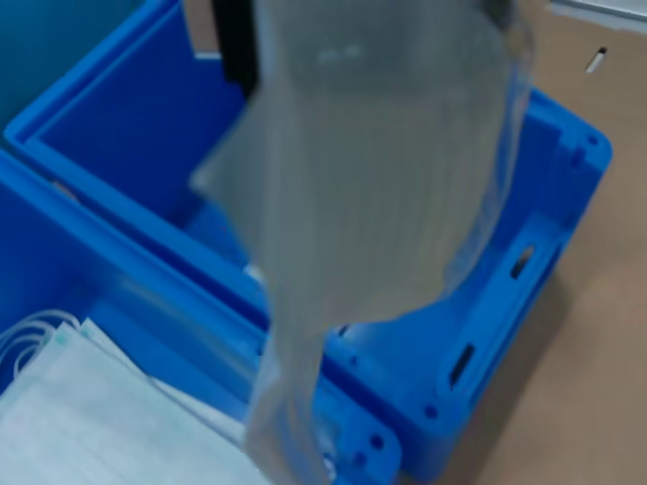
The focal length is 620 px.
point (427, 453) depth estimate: 0.265 m.
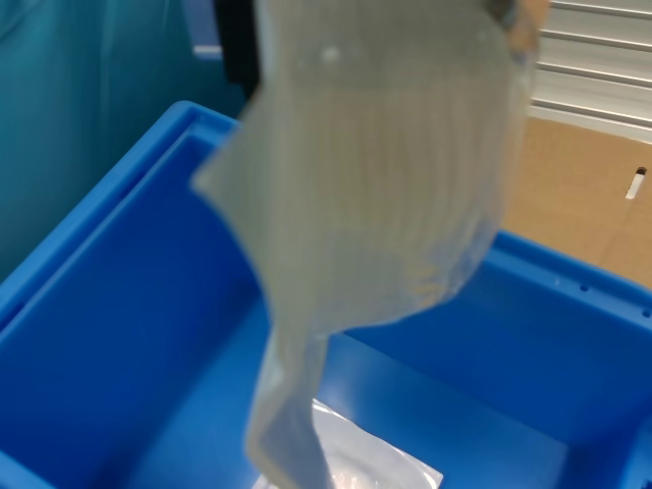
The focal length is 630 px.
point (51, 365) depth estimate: 0.251 m.
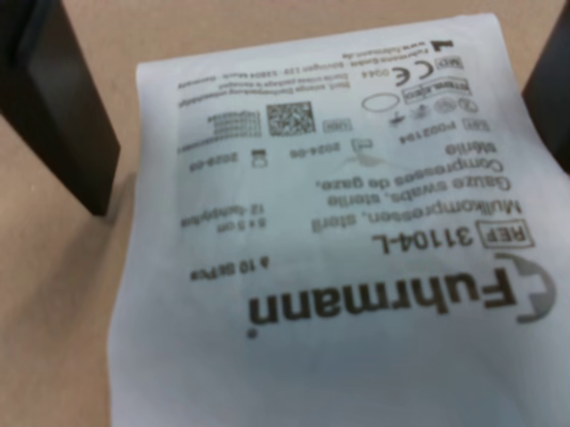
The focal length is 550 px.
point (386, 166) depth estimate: 0.086 m.
